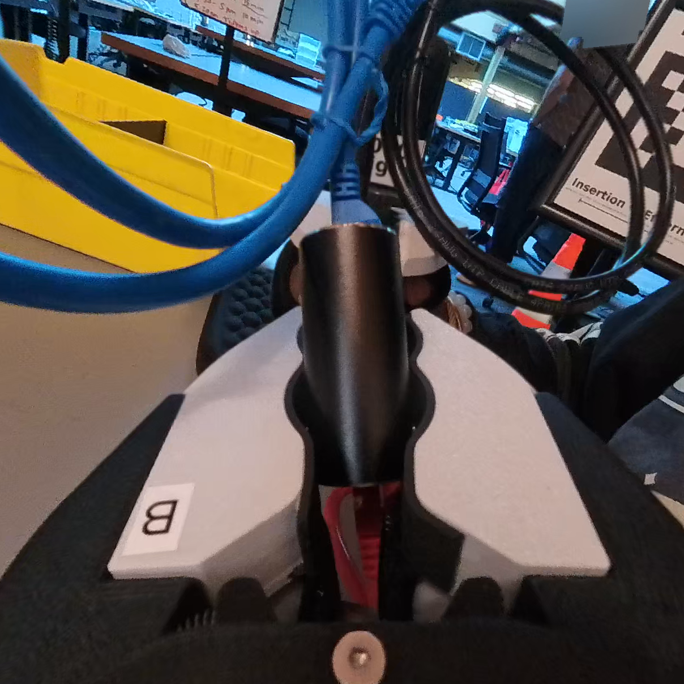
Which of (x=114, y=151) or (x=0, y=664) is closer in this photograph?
(x=0, y=664)

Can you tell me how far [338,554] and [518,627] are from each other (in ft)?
0.188

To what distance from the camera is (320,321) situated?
0.092 meters

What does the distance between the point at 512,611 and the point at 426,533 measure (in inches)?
0.62

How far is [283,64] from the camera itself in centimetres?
249.4

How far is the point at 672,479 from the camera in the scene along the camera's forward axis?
20.1cm

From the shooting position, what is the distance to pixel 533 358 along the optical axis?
33.3cm

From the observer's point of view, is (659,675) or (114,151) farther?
(114,151)

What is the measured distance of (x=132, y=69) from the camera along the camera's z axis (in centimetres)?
163.5

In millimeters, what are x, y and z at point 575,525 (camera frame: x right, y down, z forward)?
(35, 27, 65)

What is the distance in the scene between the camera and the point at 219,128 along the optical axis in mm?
488

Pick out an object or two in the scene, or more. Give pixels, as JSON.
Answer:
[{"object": "coiled black cord", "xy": [665, 180]}, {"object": "yellow bin", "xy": [14, 163]}, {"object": "blue ethernet cord", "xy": [345, 186]}]

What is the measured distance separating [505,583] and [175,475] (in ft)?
0.177

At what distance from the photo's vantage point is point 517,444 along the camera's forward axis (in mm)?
80

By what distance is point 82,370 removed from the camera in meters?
0.255

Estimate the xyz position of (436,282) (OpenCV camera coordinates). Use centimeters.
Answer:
(4.4, -2.7, 20.6)

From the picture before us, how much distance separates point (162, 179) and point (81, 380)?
148 millimetres
